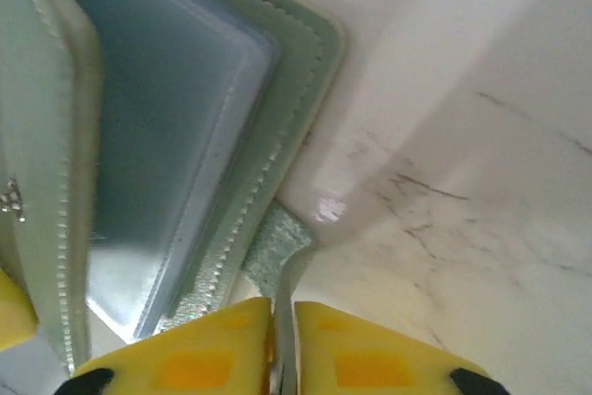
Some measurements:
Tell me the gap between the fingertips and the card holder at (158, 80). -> Around 5.6cm.
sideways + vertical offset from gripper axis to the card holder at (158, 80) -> 2.6cm left, 4.3cm up.
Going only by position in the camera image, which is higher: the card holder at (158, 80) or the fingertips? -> The card holder at (158, 80).
